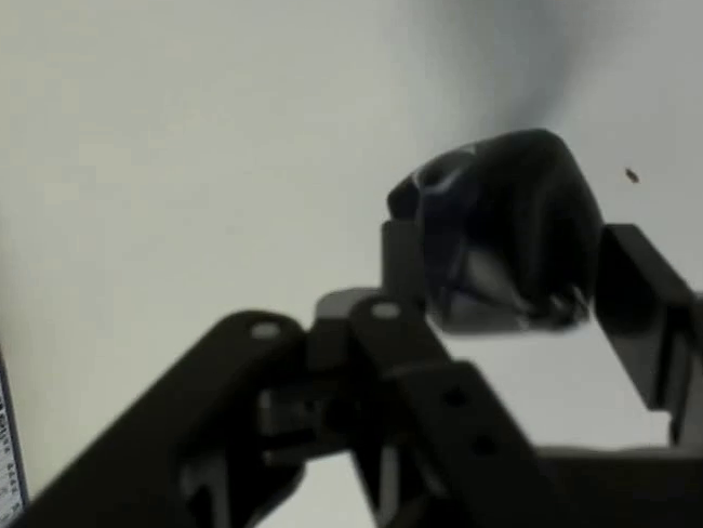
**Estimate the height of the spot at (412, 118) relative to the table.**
0.000 m

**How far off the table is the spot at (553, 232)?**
0.095 m

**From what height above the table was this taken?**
0.268 m

